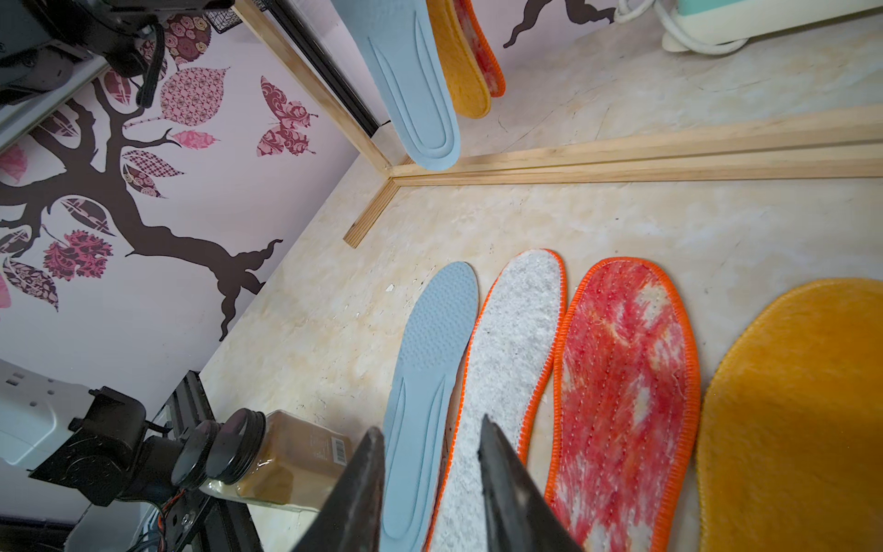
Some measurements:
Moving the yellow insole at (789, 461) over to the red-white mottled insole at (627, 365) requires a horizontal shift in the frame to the left.
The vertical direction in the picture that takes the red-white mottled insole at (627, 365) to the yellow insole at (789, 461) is down.
